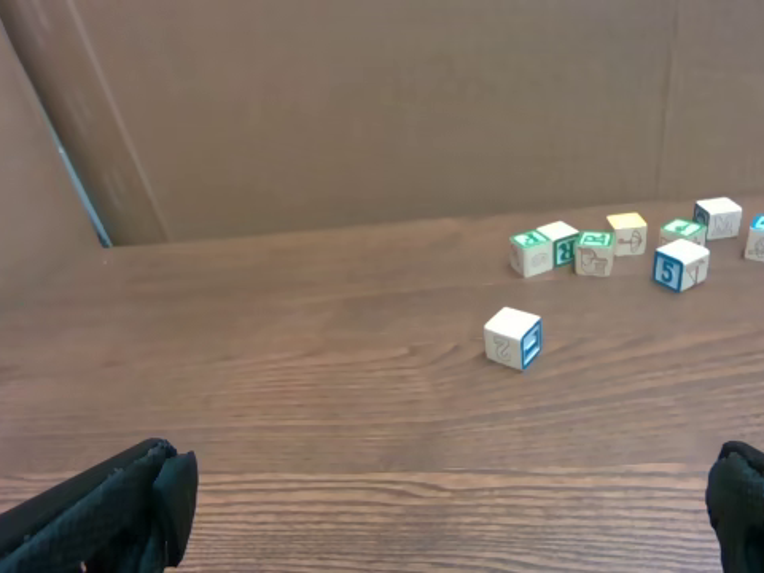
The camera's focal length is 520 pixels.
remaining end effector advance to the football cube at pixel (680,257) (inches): 12
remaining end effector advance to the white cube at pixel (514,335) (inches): 9
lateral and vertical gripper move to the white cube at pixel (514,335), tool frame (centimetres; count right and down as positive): 6, 11
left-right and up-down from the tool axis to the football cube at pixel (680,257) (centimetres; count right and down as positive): 20, 9
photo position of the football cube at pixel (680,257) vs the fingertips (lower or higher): higher
